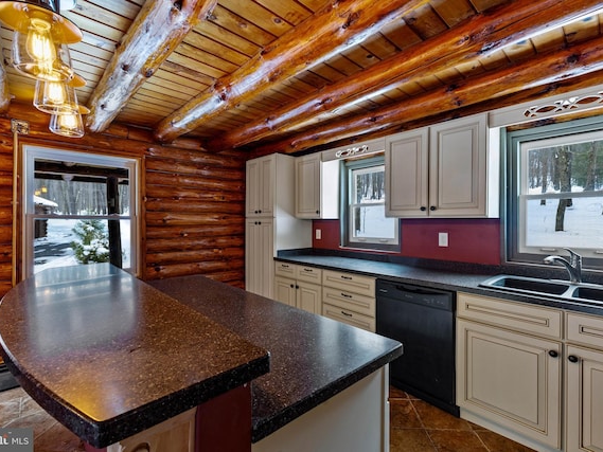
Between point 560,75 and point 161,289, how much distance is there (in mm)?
2790

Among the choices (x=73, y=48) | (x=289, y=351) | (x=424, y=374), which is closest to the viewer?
(x=289, y=351)

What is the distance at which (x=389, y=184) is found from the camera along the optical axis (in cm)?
290

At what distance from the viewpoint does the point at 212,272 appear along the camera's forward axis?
3939 mm

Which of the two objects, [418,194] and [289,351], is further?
[418,194]

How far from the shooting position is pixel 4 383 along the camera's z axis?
252 centimetres

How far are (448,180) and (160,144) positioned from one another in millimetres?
3015

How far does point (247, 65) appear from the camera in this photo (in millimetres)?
2013

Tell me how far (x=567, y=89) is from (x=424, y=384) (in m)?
2.26

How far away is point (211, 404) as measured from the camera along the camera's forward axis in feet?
1.77

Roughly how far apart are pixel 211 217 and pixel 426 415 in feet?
9.95

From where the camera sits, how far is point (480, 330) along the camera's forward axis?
2.02 m

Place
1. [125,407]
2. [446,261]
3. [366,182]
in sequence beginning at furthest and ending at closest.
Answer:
[366,182] → [446,261] → [125,407]

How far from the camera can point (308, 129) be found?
340 centimetres

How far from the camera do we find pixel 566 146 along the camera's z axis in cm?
231

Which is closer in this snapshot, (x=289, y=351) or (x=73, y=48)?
(x=289, y=351)

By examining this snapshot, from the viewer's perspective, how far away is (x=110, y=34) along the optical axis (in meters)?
1.74

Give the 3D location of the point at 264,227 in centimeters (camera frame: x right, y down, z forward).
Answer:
(-46, 2, 383)

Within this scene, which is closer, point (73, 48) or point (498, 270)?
point (73, 48)

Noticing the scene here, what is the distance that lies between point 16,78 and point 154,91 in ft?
3.13

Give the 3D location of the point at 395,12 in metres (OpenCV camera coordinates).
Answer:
(0.41, -0.93, 1.34)

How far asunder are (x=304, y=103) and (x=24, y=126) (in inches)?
98.0

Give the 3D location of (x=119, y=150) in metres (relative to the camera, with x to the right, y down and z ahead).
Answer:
(-1.92, -0.79, 3.22)
